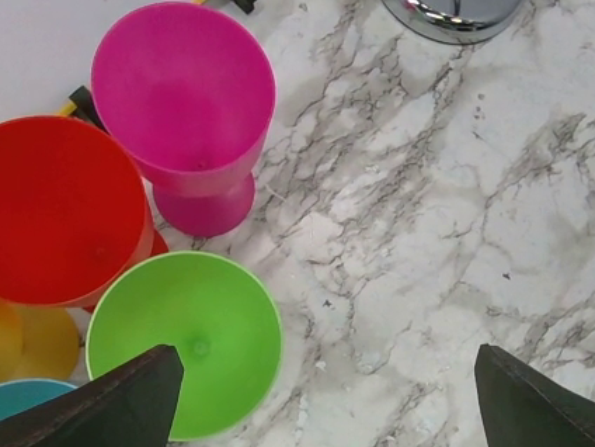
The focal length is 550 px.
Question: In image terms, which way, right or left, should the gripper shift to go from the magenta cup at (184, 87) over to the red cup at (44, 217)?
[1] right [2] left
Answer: [2]

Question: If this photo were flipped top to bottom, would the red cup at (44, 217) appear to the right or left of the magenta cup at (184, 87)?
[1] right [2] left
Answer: [2]

